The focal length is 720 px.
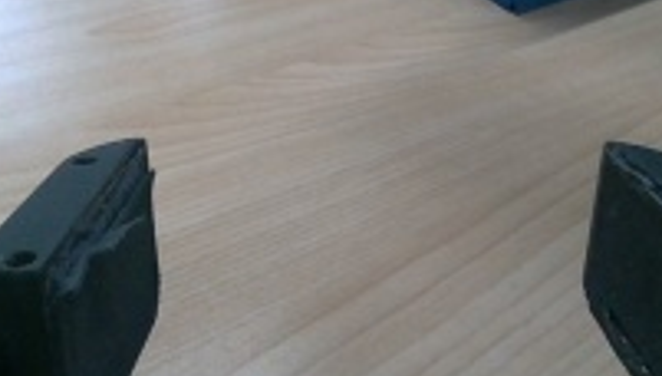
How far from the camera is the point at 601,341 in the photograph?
0.22 metres

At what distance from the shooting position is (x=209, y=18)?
0.31m

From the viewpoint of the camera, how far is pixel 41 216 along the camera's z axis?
81mm

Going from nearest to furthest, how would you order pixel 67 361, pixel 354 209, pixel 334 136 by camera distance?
1. pixel 67 361
2. pixel 354 209
3. pixel 334 136

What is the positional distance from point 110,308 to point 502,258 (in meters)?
0.18

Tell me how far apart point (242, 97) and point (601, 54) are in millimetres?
185

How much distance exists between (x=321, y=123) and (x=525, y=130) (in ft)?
0.28

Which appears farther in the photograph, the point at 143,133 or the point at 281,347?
the point at 143,133

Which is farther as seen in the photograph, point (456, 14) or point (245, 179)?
point (456, 14)

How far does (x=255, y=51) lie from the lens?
0.30 metres

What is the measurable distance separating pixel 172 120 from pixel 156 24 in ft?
0.20

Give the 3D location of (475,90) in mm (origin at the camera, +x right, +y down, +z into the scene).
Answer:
(63, -42, 310)

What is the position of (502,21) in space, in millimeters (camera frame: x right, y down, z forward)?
(85, -83, 357)

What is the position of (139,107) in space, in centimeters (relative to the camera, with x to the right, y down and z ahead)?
(-7.0, -3.0, 26.2)

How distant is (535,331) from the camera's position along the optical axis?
0.22 metres

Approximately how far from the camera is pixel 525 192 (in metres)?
0.27

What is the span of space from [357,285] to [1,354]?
0.15 meters

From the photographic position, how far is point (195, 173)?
24.4 centimetres

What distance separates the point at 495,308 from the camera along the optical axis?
224 mm

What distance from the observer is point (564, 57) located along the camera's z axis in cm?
34.4

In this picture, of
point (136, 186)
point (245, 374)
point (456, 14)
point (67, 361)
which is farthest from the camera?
point (456, 14)

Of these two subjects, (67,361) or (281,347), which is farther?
(281,347)

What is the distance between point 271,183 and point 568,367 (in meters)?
0.11
